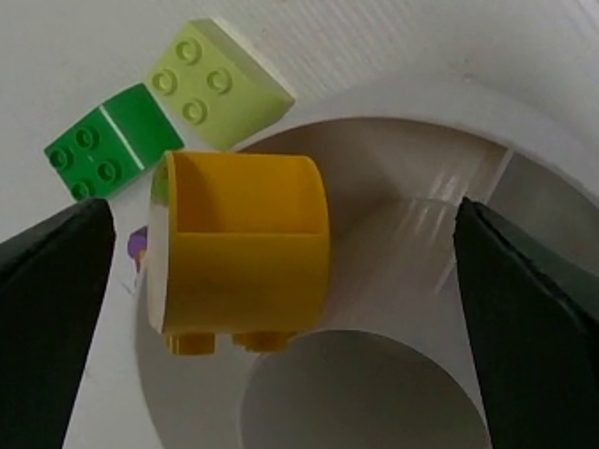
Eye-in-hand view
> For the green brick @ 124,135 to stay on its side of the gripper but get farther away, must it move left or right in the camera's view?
left
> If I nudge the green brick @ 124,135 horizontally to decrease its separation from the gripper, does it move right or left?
right
